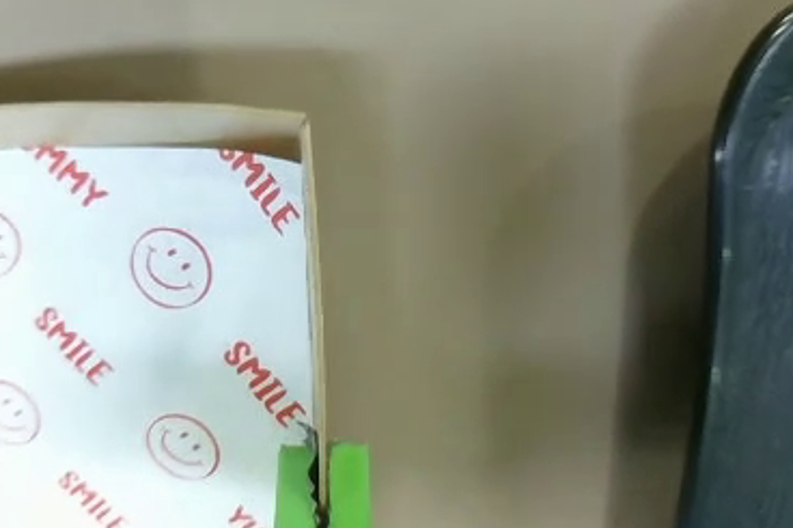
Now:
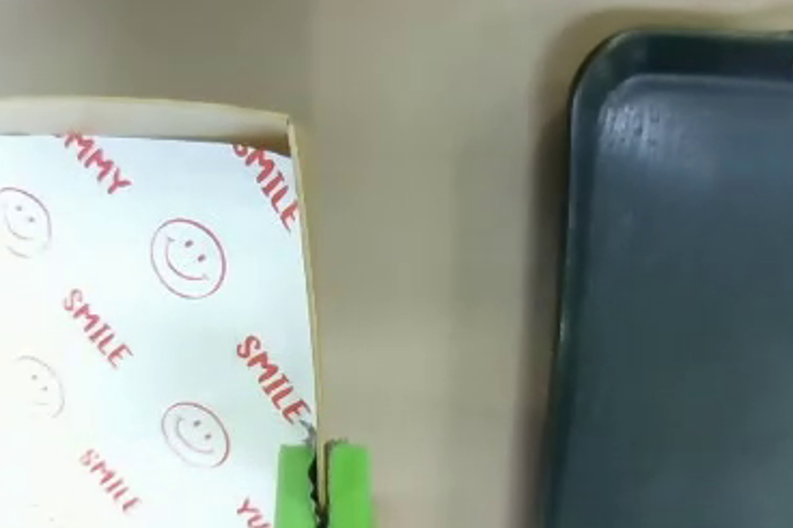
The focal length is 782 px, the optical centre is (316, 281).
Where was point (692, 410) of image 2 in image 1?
out of view
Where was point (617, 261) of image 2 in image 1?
[775, 421]
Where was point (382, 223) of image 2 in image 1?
[362, 380]
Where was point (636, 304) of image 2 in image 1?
out of view
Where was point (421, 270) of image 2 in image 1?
[436, 457]
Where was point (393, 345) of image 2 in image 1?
out of view
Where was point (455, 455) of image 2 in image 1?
out of view
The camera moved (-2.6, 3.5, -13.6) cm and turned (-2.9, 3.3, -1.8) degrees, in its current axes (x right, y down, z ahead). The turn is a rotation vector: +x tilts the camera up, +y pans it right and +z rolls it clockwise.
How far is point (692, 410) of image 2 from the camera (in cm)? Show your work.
Same point in image 1: out of view, so can't triangulate
Estimated depth ≈ 32.5 cm
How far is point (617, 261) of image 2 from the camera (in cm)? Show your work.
Same point in image 1: (775, 421)
Lens distortion: too large to triangulate
Estimated depth ≈ 30.2 cm
